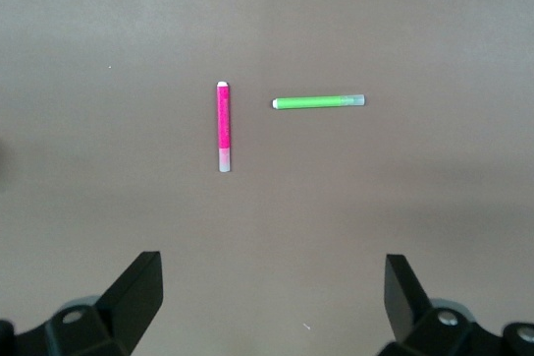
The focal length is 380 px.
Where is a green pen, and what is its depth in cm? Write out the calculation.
Pixel: (355, 99)
Opposite edges: (272, 104), (364, 100)
Size in the image = sqrt((364 - 272)**2 + (104 - 100)**2) = 92 px
True size ~ 13.5 cm
Distance = focal length * true size / size in the image = 380 * 13.5 / 92 = 55.8 cm
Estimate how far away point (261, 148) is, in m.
0.570
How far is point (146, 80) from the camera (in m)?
0.556
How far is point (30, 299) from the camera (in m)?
0.607
